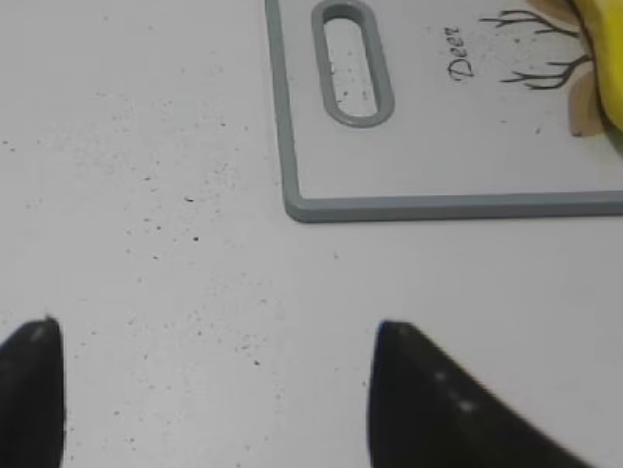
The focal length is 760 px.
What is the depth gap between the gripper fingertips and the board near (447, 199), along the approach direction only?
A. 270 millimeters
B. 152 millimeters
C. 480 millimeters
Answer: A. 270 millimeters
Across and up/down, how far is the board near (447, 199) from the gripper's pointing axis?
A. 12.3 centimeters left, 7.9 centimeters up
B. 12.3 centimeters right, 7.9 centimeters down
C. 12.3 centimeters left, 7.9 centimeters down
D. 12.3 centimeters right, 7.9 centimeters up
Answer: B. 12.3 centimeters right, 7.9 centimeters down
